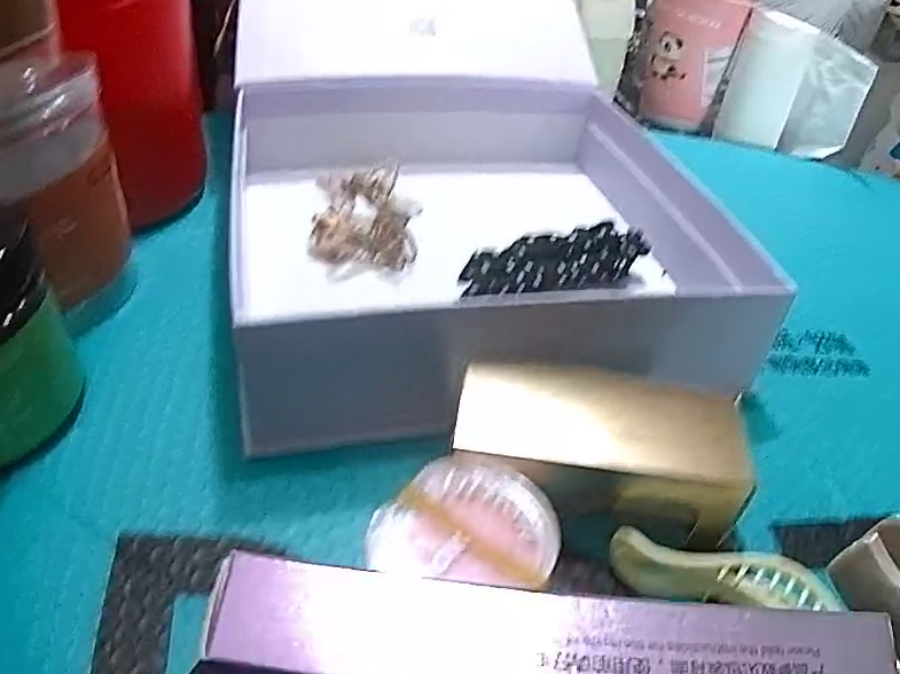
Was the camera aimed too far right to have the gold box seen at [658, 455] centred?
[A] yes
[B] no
[B] no

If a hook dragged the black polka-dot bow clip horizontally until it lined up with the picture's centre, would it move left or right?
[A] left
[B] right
[A] left

